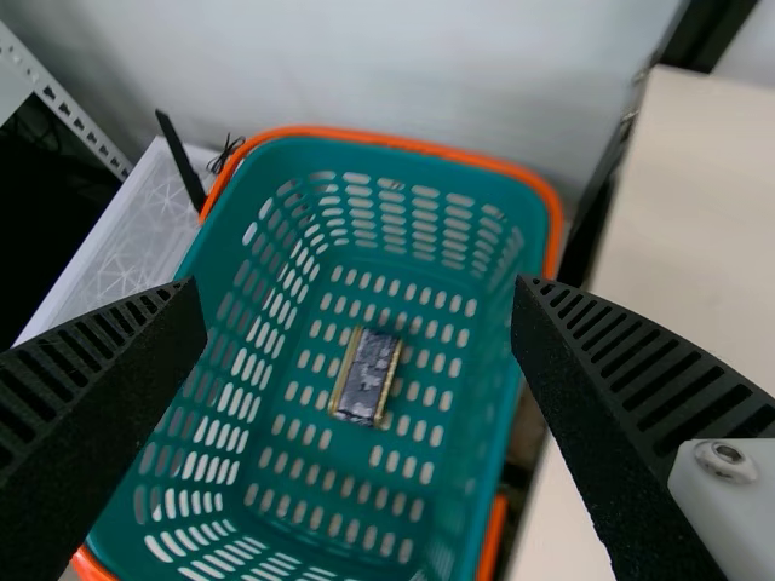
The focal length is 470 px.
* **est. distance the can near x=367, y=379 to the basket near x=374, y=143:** 22.5 cm
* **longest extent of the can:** 9.1 cm
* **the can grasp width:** 5.2 cm
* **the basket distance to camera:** 42.5 cm
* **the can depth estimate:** 46.8 cm
